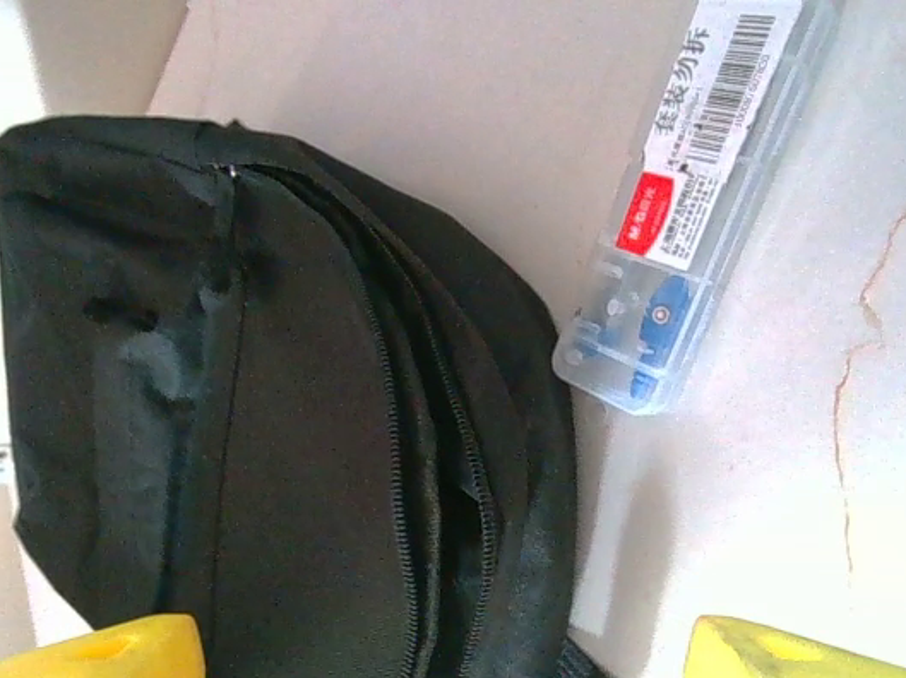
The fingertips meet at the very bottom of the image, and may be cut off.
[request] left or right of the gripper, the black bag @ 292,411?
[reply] left
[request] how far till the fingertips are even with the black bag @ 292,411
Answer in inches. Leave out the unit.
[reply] 6.6
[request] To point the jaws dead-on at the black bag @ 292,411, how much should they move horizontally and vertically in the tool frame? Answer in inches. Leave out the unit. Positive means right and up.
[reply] [-2.3, -1.9]
